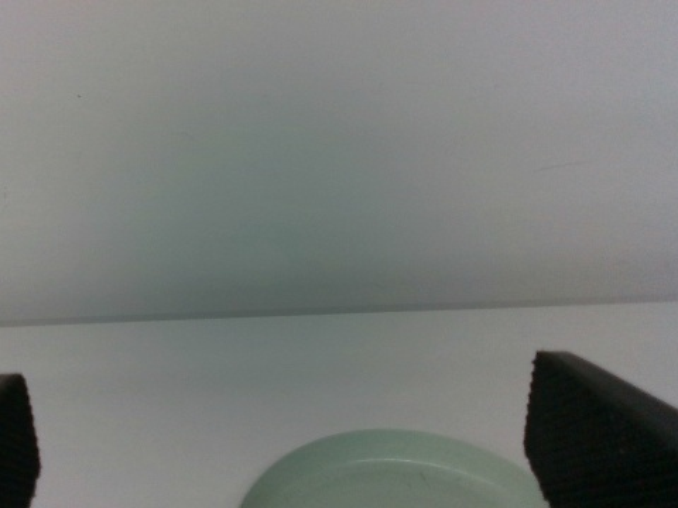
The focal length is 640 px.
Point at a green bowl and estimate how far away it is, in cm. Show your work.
Pixel: (365, 467)
Endpoints: (269, 468), (521, 468)
Apparent span = 521 - 269 = 252 px
Actual span: about 15.7 cm
Distance = focal length * actual span / apparent span = 640 * 15.7 / 252 = 39.9 cm
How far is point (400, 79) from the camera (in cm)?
60.2
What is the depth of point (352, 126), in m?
0.618
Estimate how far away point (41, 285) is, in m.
0.673
